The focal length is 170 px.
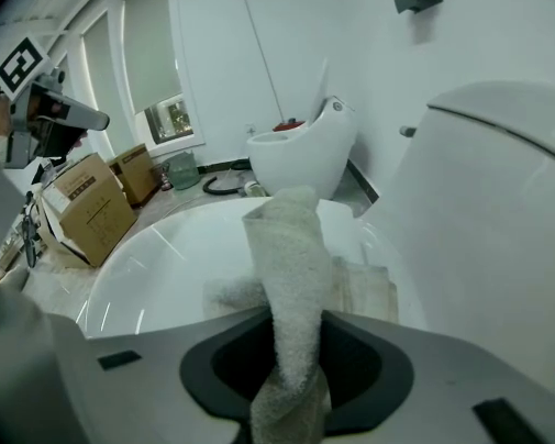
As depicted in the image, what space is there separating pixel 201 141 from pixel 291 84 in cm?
110.9

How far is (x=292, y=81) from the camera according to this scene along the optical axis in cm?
124.0

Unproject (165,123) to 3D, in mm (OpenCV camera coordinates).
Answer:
(-1512, -1284, 1813)

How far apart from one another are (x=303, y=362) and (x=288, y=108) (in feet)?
5.810

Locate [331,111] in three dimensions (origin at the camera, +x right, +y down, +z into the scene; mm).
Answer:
(256, -551, 705)

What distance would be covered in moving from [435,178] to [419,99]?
0.625 m

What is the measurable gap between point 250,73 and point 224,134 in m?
0.668

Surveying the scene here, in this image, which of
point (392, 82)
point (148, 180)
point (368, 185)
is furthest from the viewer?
point (148, 180)

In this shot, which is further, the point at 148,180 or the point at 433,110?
the point at 148,180

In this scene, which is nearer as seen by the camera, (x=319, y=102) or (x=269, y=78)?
(x=319, y=102)

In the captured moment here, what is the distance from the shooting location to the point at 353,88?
101.5 cm

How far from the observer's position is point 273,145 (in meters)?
0.862

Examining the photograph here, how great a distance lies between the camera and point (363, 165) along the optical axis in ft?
3.630

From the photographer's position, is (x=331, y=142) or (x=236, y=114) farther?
(x=236, y=114)

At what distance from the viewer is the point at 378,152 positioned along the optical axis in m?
0.846

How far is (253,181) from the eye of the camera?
4.028ft

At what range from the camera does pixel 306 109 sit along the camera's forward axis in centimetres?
138.4

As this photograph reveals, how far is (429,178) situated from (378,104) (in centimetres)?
93.5

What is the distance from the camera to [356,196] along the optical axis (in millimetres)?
1093

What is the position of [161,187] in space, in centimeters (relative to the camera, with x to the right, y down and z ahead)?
(-140.4, -40.8, 178.6)

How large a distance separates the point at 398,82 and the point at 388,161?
40.5 centimetres

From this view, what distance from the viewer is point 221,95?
1379 mm

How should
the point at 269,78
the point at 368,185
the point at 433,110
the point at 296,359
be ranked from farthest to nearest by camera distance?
the point at 269,78 > the point at 368,185 > the point at 433,110 > the point at 296,359
